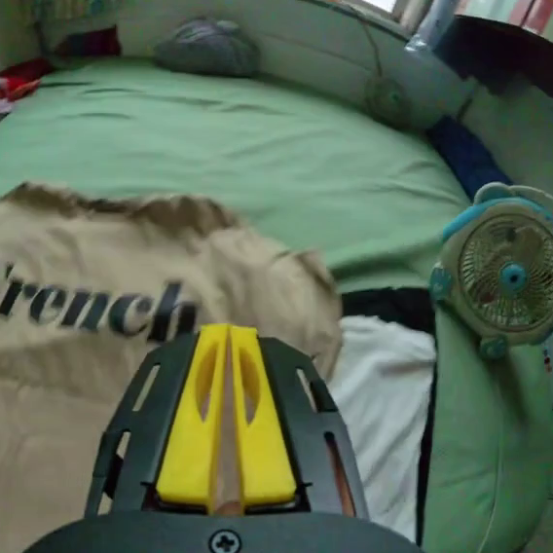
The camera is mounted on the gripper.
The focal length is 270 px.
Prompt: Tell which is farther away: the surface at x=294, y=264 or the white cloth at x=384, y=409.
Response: The surface at x=294, y=264

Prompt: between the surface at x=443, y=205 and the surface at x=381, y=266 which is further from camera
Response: The surface at x=443, y=205

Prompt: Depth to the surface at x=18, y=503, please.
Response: 13.8 centimetres

